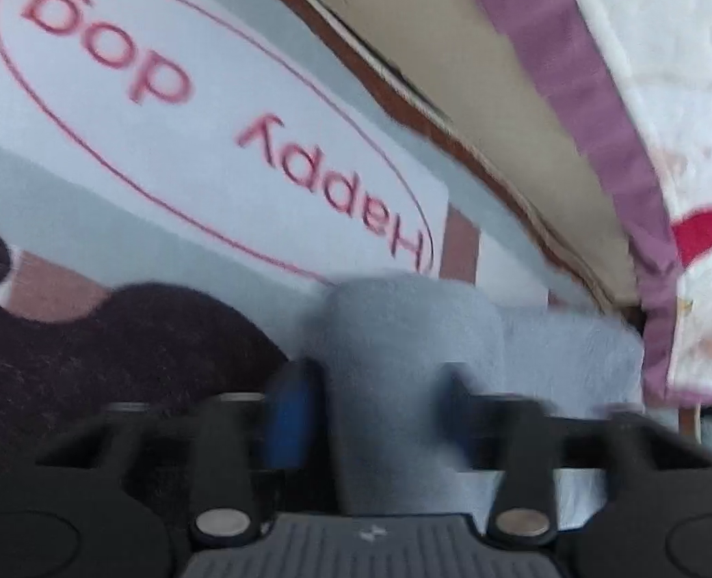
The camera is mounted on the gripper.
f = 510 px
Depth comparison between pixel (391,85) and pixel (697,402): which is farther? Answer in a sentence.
That's pixel (697,402).
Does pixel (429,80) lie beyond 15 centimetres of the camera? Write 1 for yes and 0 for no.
1
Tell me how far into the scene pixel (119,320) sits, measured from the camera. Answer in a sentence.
It's roughly 18.1 centimetres from the lens.
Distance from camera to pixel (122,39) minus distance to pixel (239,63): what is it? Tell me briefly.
Around -4.6 centimetres, I think.
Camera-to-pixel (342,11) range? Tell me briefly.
Looks like 24.5 centimetres.
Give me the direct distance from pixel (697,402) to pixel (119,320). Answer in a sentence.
My estimate is 72.5 centimetres.
